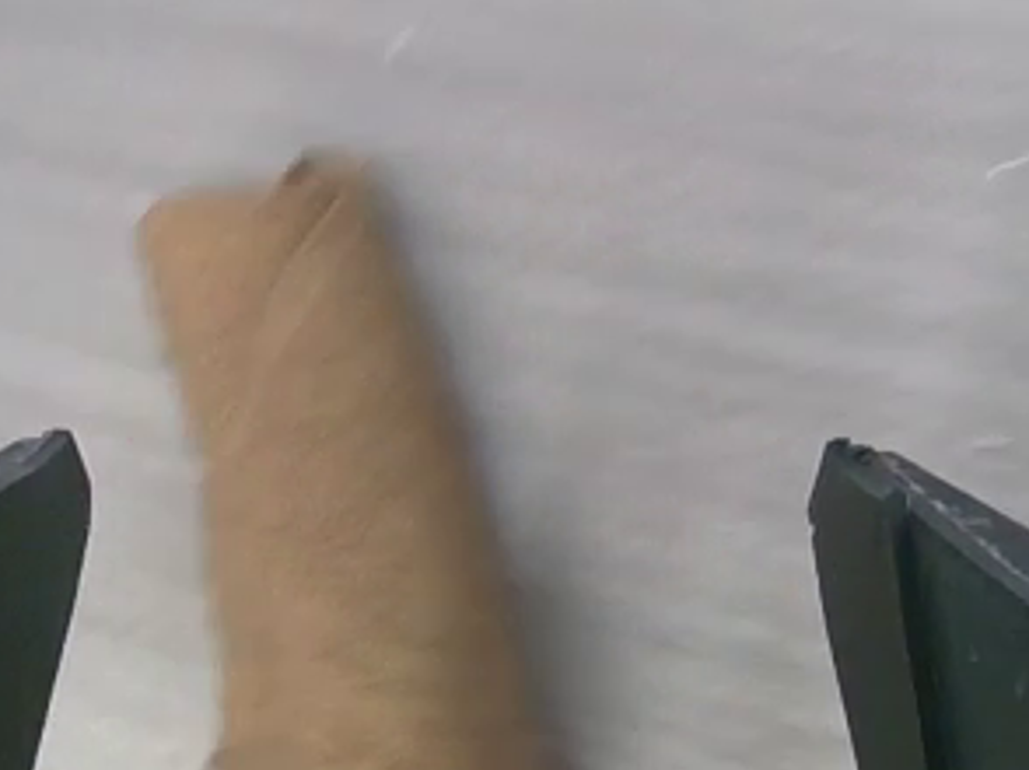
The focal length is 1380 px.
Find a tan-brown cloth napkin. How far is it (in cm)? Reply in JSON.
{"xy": [379, 761], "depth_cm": 26.5}
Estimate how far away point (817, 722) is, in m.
0.287
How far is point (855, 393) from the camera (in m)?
0.305
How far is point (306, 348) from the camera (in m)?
0.305
